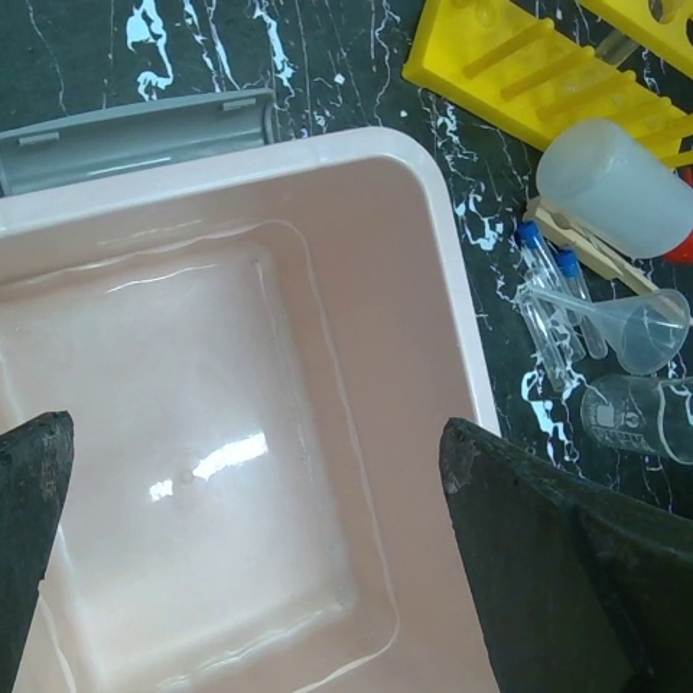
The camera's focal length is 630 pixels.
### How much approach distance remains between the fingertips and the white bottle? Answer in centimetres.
The white bottle: 24.6 cm.

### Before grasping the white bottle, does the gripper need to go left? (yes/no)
No.

